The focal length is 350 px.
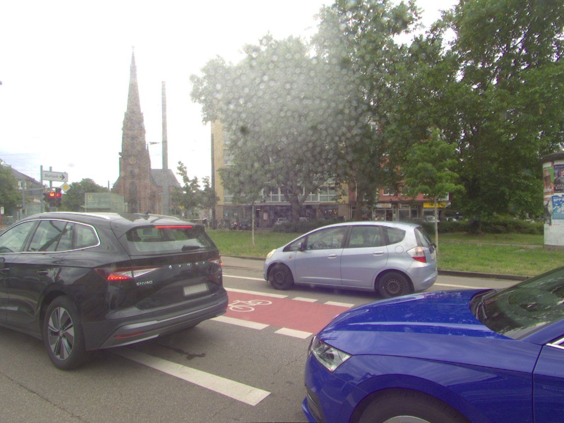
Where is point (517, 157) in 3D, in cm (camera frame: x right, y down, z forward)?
(1672, -369, 2449)

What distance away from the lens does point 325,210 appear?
56364 millimetres

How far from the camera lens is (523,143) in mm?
21033

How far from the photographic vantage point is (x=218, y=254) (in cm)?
431

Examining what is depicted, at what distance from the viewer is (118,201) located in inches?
1568

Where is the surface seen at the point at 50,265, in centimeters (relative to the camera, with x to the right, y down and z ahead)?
(-245, 55, 367)

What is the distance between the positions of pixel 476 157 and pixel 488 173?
5.13 feet

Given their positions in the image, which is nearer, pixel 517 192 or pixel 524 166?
pixel 517 192

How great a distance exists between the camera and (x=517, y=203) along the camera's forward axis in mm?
22138

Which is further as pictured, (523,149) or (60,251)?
(523,149)

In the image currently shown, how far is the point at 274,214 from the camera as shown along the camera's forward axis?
168 feet

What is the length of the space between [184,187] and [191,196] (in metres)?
0.88

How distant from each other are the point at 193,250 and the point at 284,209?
48346mm

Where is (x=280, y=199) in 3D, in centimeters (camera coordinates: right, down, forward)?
(-21, -161, 4980)

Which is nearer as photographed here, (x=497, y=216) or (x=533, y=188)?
(x=533, y=188)

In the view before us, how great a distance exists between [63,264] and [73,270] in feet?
0.63

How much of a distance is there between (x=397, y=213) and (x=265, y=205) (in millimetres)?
19569

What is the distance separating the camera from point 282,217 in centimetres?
5223

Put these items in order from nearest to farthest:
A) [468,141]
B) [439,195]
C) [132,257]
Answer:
[132,257]
[439,195]
[468,141]

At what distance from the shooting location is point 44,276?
3.67 meters

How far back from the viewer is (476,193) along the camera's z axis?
2668 cm

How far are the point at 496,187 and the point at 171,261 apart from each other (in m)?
27.2

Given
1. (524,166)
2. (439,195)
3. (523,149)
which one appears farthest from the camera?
(524,166)
